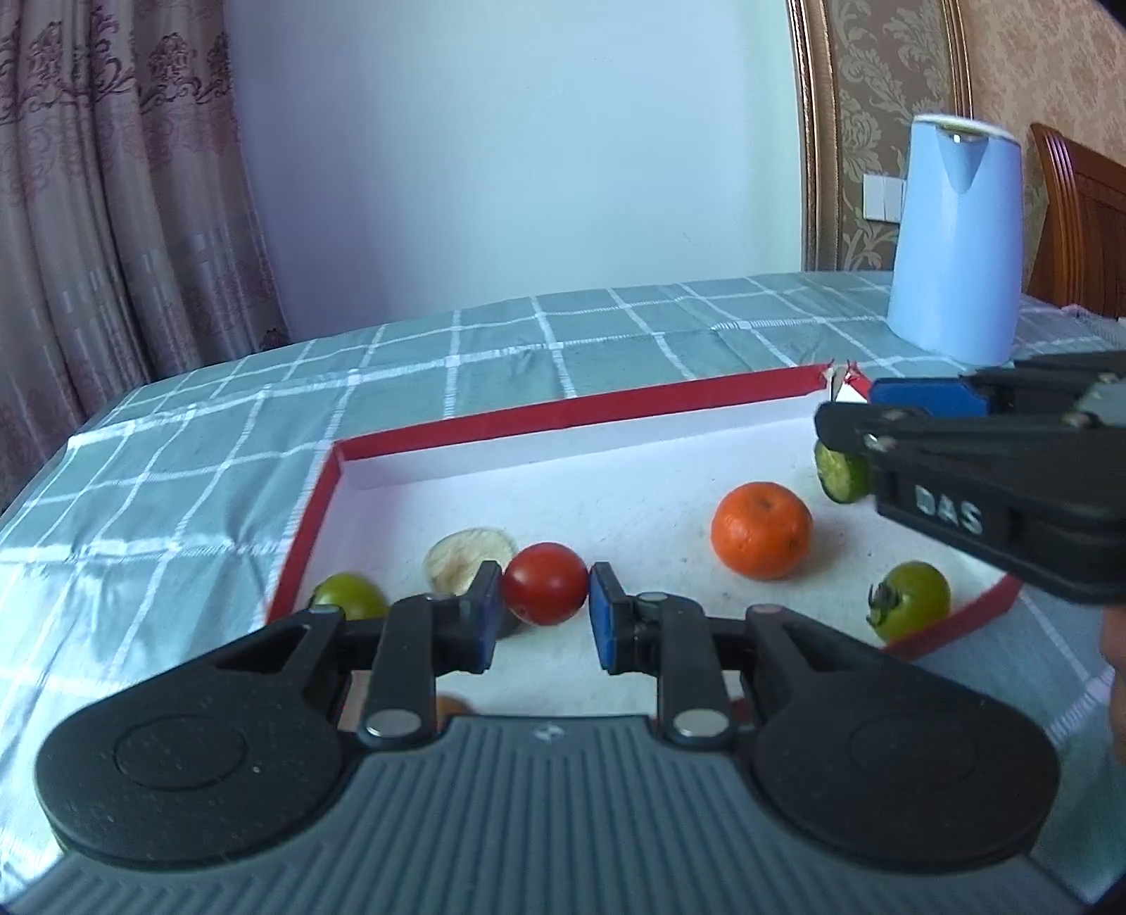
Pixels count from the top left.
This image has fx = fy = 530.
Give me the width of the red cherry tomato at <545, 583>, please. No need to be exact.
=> About 1 inch
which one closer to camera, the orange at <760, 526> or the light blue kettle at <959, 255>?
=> The orange
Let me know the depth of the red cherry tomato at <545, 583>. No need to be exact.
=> About 6 inches
